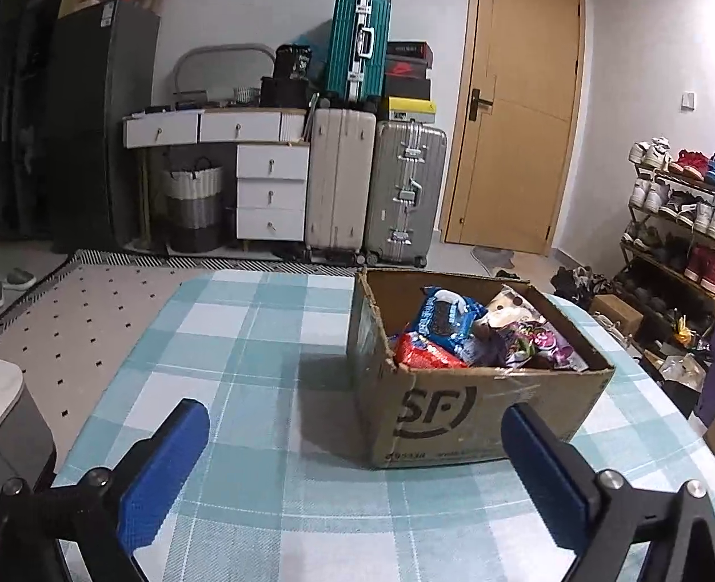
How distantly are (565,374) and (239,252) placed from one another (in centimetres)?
211.2

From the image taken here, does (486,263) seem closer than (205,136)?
No

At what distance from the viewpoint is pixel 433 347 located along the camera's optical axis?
277mm

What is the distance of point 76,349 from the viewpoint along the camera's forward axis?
1.101 m

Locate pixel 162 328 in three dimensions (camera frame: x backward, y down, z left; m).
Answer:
(-0.438, 0.049, 0.273)

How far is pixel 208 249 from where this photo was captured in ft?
6.819

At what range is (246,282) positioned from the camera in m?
0.591

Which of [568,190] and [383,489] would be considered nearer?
[383,489]

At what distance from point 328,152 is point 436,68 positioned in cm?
115.0

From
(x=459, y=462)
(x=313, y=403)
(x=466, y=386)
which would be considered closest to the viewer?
(x=466, y=386)

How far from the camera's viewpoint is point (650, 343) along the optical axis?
1494 millimetres

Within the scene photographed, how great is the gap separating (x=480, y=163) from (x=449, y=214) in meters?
0.492

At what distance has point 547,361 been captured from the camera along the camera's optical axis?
27.4cm

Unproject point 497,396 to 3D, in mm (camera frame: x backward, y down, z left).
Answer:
(-239, 77, -104)

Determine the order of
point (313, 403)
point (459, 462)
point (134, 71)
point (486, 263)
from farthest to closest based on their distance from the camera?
1. point (486, 263)
2. point (134, 71)
3. point (313, 403)
4. point (459, 462)

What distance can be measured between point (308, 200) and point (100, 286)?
1.292 meters

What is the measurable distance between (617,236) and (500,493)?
282.7 centimetres

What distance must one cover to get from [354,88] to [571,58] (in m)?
2.113

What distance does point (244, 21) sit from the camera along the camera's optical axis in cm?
173.8

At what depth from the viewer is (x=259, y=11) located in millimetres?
1720

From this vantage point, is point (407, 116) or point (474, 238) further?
point (474, 238)

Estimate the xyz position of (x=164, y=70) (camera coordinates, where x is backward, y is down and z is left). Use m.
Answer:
(-1.802, -1.535, 1.316)

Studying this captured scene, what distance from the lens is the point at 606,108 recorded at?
2186 millimetres
